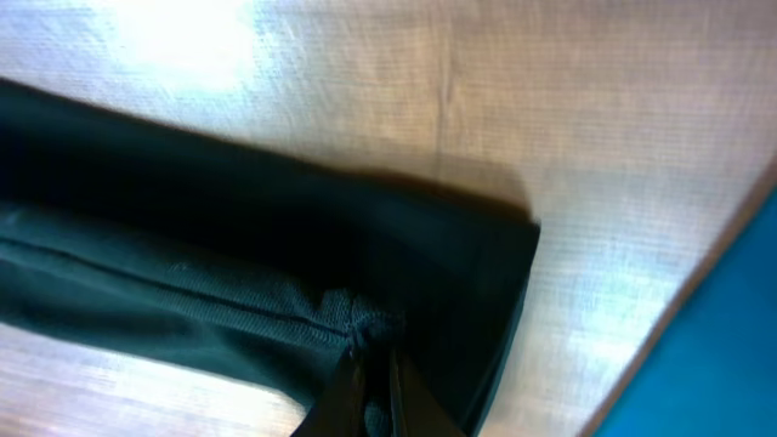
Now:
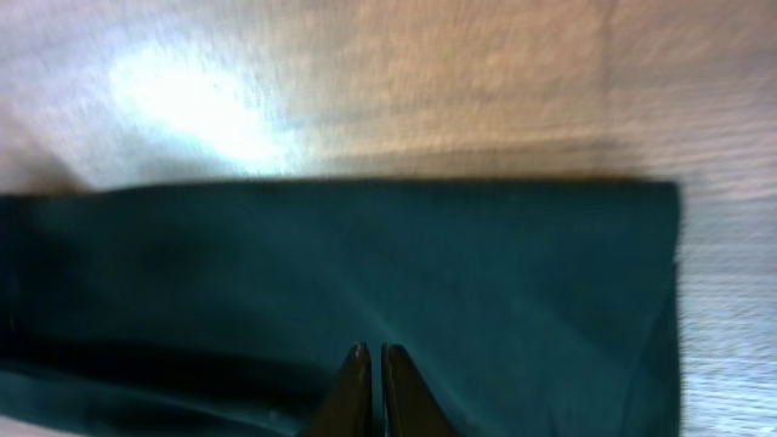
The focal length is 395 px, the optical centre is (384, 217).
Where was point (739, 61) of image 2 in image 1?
[545, 169]
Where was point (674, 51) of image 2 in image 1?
[496, 148]
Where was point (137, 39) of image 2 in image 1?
out of view
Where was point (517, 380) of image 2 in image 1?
hidden
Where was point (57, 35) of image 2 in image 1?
out of view
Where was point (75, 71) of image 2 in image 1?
out of view
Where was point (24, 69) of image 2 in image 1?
out of view
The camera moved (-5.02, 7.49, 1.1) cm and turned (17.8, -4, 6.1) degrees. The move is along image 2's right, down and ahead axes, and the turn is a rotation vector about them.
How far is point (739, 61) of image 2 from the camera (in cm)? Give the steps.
In image 1: (545, 169)
Lens distortion: small
With the camera's turn undone = (545, 169) rotated by (-17.8, 4, -6.1) degrees = (579, 274)
Shift in y = 274 - 61 = 213 px
Pixels from centre = 274 - 217 = 57 px
Depth = (focal length × move down - pixels from centre × move ahead) / shift = (395 × 7.49 - 57 × 1.1) / 213 = (2958.55 - 62.7) / 213 = 2895.85 / 213 = 13.6 cm
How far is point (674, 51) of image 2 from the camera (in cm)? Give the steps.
In image 1: (496, 148)
Lens distortion: small
With the camera's turn undone = (496, 148) rotated by (-17.8, 4, -6.1) degrees = (524, 258)
Shift in y = 258 - 51 = 207 px
Pixels from centre = 258 - 217 = 41 px
Depth = (focal length × move down - pixels from centre × move ahead) / shift = (395 × 7.49 - 41 × 1.1) / 207 = (2958.55 - 45.1) / 207 = 2913.45 / 207 = 14.1 cm
